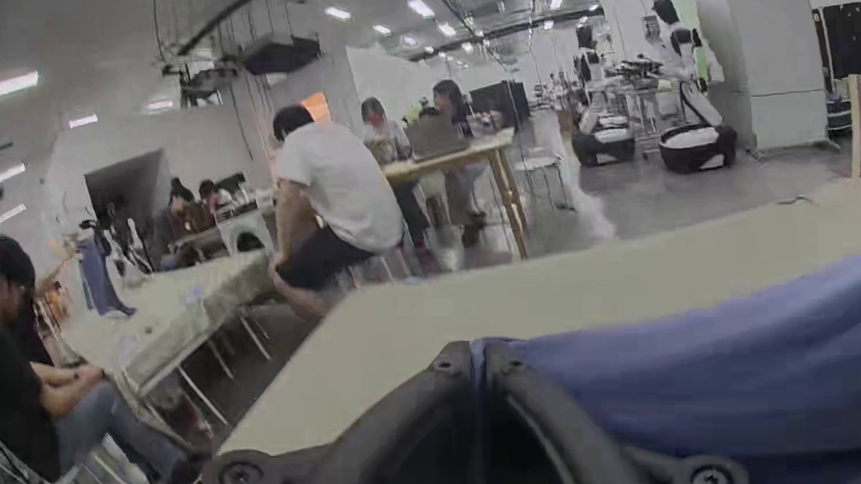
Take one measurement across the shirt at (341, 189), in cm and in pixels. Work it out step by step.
True size ≈ 36.0 cm
Edges: (318, 214), (373, 157)
Size in pixels = √((373 - 318)² + (214 - 157)²) = 79 px
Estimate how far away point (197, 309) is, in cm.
108.4
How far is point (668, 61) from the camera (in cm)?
222.2
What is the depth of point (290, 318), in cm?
198.3
